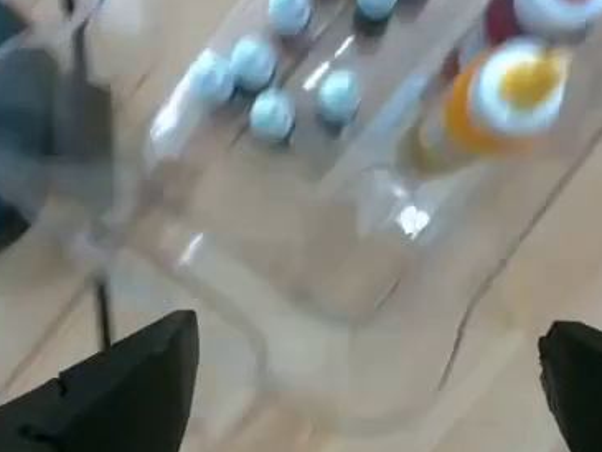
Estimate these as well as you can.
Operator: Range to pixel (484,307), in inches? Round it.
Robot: 11in
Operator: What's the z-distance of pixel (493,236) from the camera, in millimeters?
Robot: 270mm
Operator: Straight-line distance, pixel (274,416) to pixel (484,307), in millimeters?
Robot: 122mm
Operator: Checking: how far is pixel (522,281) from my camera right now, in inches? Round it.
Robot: 11in
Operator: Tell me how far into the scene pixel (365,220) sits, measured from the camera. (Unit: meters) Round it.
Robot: 0.27m
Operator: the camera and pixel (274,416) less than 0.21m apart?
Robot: No
